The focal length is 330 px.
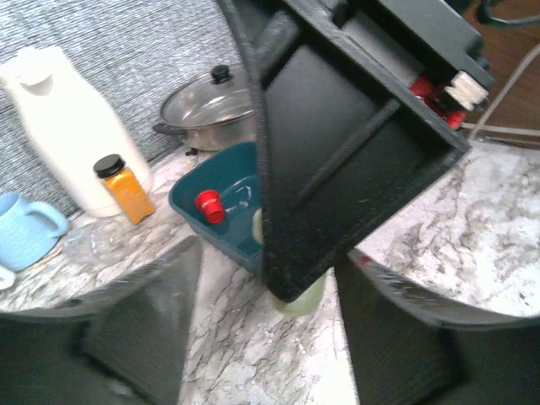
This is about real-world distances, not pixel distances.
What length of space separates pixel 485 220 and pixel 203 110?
0.55 metres

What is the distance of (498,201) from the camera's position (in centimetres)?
39.1

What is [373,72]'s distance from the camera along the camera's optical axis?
0.09 meters

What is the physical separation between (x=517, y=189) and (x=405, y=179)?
392 millimetres

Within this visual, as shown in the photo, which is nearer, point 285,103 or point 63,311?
point 63,311

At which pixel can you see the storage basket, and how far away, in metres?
(221,239), 0.359 metres

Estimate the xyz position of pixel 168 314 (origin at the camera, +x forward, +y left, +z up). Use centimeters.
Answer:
(10.4, 3.2, -3.5)

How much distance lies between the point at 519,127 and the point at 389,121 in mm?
444

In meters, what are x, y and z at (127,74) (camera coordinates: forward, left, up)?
(0.638, 0.276, 0.251)

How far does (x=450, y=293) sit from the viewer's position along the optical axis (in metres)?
0.32

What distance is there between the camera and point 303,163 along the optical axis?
11.0 centimetres

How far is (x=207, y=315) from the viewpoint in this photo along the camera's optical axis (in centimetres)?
36.8

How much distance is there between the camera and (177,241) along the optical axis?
0.47 meters

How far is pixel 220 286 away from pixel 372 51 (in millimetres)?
339

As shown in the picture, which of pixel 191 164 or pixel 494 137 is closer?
pixel 494 137

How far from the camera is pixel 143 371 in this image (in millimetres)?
86

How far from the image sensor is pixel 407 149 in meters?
0.10

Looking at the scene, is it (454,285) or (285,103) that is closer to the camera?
(285,103)
